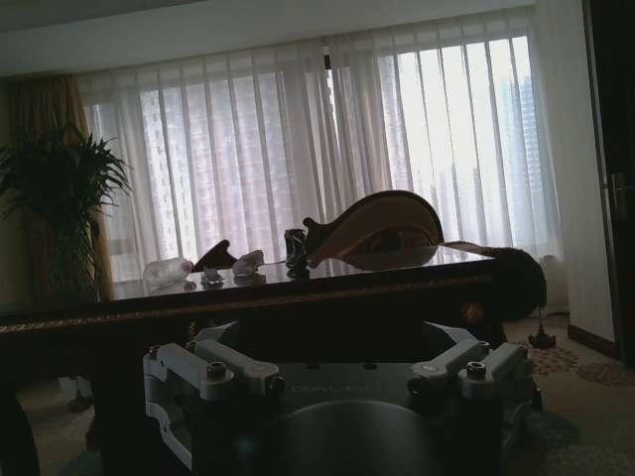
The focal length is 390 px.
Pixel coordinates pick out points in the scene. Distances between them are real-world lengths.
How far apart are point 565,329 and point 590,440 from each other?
1.363 meters

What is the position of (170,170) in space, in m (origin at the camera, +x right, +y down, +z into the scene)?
(-1.123, -0.551, 3.021)

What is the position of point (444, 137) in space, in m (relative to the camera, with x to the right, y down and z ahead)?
(0.985, -0.777, 2.910)

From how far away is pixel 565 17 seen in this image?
211.4 cm

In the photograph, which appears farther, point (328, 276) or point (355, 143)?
point (355, 143)

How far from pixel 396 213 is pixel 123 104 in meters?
2.303

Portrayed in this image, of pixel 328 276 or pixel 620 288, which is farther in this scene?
pixel 620 288

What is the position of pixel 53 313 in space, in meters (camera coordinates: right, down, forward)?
(-0.532, 0.150, 0.783)

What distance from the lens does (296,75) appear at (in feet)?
9.665

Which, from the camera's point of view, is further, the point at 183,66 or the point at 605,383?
the point at 183,66

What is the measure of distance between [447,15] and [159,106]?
222.8cm

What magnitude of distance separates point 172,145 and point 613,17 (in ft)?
9.214

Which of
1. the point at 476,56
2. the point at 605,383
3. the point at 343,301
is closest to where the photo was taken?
the point at 343,301

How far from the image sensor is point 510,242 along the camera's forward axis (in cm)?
286.8

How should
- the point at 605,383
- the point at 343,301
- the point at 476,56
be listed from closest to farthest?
the point at 343,301 → the point at 605,383 → the point at 476,56

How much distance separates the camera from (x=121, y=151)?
304.3cm

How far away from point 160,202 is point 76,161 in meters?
0.941

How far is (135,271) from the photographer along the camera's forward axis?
3059 mm

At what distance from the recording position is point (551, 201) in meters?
2.874

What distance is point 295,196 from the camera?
2.978 metres

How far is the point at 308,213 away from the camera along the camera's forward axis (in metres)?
2.966

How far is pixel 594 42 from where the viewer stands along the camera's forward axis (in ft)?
6.130

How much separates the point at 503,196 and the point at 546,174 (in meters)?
0.355
